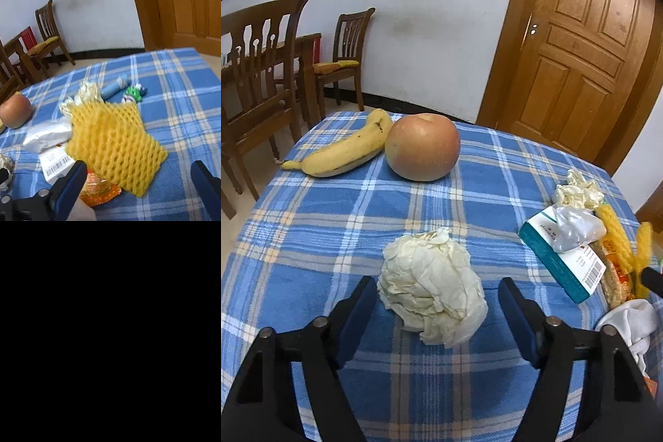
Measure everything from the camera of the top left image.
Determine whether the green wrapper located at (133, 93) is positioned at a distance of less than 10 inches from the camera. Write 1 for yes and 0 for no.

1

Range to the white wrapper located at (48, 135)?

6.8 inches, roughly.

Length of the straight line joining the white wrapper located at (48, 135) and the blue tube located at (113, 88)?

They're about 4.9 inches apart.

